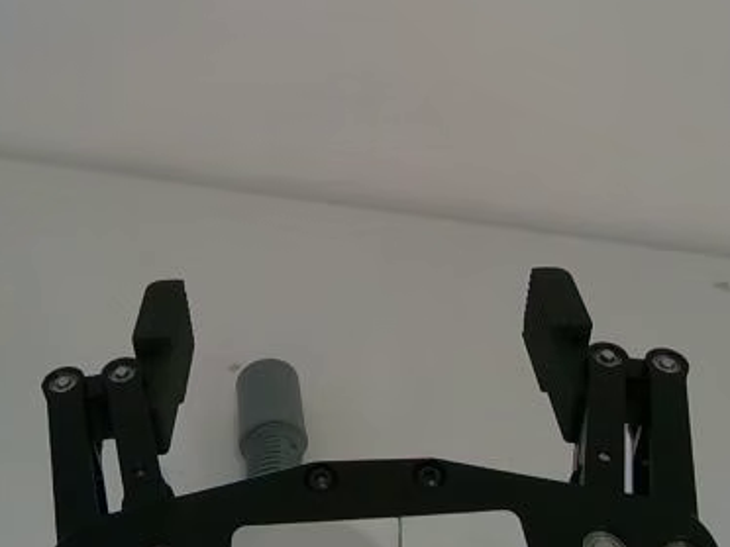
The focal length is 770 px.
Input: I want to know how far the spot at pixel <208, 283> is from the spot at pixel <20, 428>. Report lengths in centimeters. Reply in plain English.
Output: Going straight from the spot at pixel <208, 283> to the spot at pixel <20, 428> covers 13.5cm.
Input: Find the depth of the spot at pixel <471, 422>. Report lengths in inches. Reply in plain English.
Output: The spot at pixel <471, 422> lies at roughly 14.3in from the camera.
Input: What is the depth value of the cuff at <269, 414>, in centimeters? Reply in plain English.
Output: Measured from the camera, the cuff at <269, 414> is 29.9cm away.
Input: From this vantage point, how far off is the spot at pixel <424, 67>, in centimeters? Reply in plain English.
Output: The depth of the spot at pixel <424, 67> is 44.2cm.
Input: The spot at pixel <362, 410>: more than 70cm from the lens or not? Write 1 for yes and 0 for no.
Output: 0
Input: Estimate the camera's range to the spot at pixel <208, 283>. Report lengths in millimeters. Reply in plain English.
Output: From where the picture was taken, the spot at pixel <208, 283> is about 450mm away.
